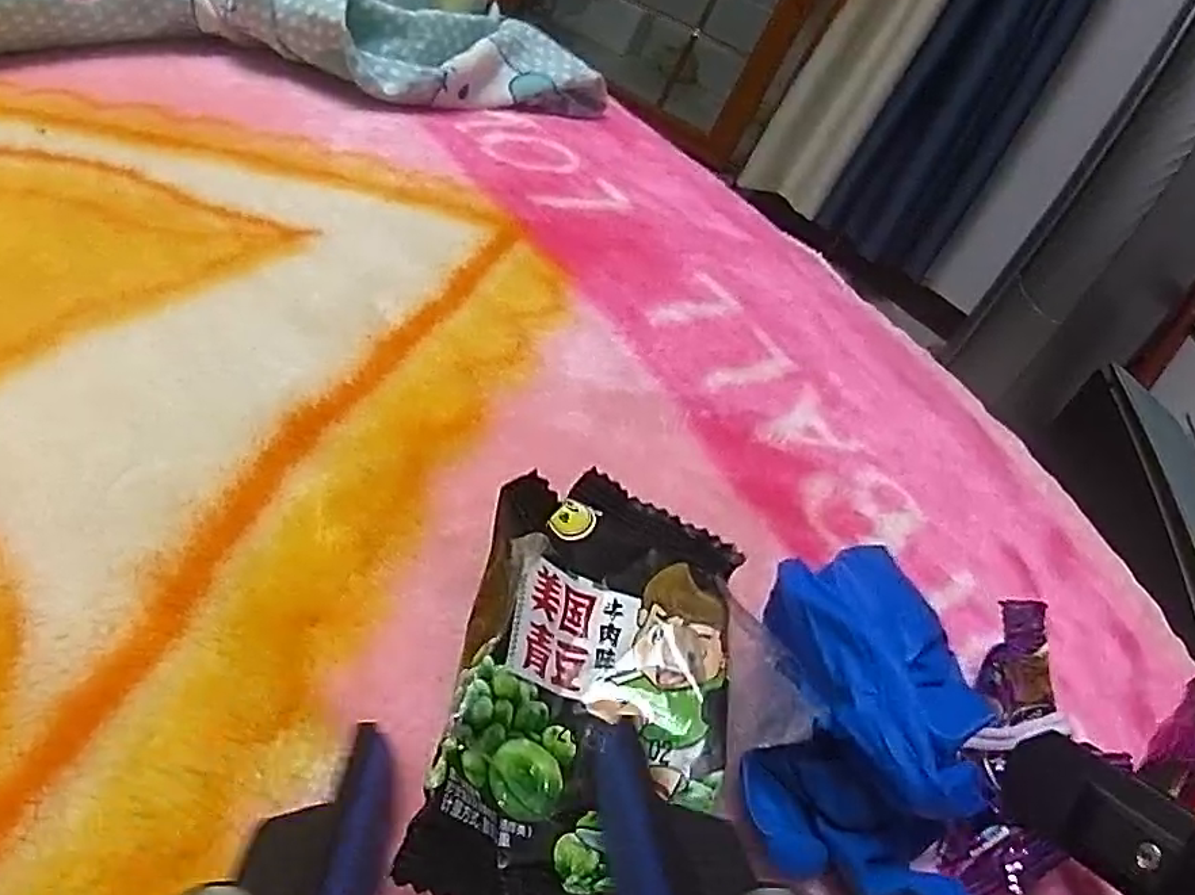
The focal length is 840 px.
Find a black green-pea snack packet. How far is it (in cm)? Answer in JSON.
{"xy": [603, 596], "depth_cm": 12.7}
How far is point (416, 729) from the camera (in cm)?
12.9
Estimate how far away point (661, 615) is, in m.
0.127
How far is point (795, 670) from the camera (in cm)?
12.8
